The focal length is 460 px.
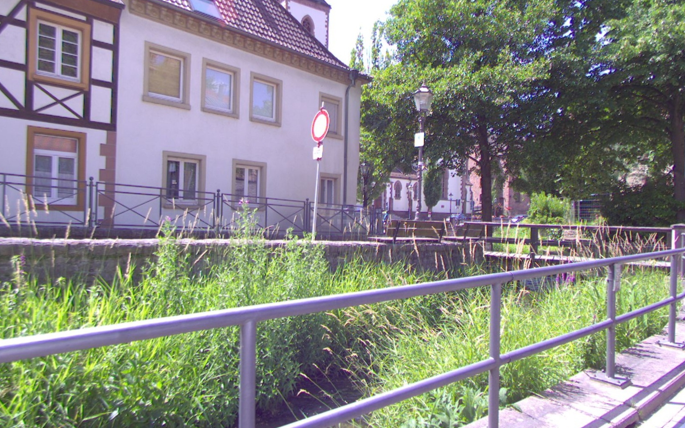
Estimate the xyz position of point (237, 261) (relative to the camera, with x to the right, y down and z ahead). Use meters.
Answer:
(-1.22, 0.53, 5.26)

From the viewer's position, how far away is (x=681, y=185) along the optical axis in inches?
752

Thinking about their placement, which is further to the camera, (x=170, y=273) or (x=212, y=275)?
(x=212, y=275)

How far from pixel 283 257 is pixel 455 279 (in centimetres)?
508

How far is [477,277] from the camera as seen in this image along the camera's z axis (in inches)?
437

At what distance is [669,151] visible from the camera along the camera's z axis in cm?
2234

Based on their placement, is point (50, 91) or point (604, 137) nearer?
point (50, 91)

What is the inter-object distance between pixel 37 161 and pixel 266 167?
6.75 meters

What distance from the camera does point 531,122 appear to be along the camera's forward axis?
21345 mm

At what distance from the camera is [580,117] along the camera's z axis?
1989cm

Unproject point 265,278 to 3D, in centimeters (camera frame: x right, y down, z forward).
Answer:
(-104, 83, 612)

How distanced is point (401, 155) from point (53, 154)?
46.5 ft

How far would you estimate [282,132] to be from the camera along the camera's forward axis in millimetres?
16029

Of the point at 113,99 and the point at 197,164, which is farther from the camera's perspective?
the point at 197,164

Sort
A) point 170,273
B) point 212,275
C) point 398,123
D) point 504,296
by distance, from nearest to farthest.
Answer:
point 170,273
point 212,275
point 504,296
point 398,123

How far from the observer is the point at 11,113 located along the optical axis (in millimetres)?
10100

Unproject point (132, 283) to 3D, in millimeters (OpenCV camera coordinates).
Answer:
(-2552, 808, 5448)

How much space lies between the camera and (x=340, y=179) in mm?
18194

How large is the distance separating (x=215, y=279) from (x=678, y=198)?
65.5 ft

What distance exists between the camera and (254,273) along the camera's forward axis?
5.43 meters

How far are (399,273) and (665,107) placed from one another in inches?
810

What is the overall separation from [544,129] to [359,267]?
17313 mm

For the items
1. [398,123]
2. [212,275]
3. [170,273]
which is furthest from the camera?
[398,123]
